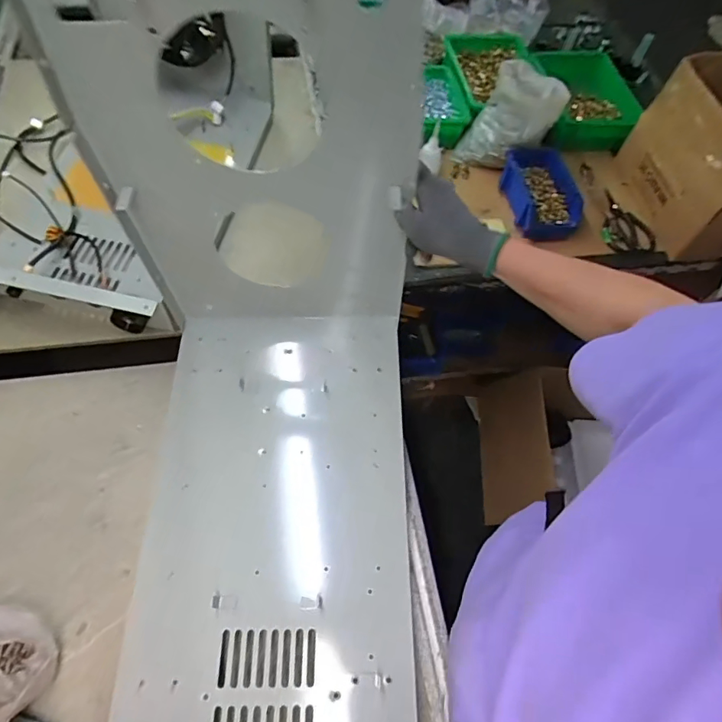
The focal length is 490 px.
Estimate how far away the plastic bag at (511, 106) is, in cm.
92.0
